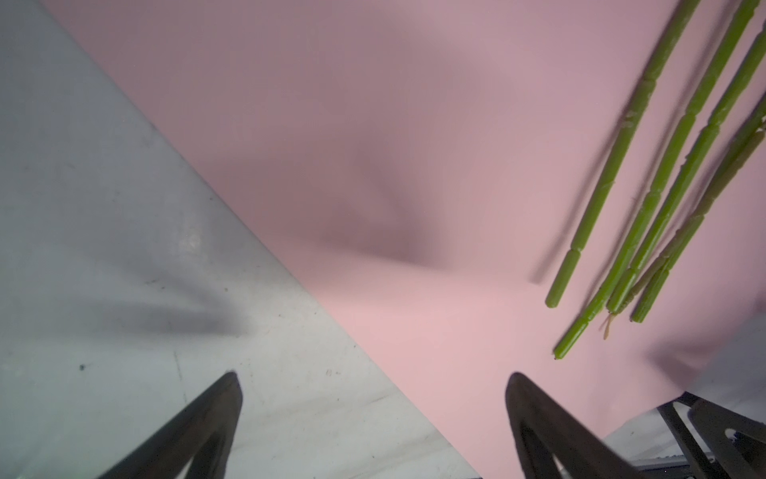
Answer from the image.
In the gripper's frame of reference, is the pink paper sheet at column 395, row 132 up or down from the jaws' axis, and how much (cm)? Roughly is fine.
up by 7 centimetres
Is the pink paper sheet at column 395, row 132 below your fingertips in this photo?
no
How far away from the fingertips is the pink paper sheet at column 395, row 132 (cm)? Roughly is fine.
9 centimetres
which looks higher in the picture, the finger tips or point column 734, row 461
the finger tips
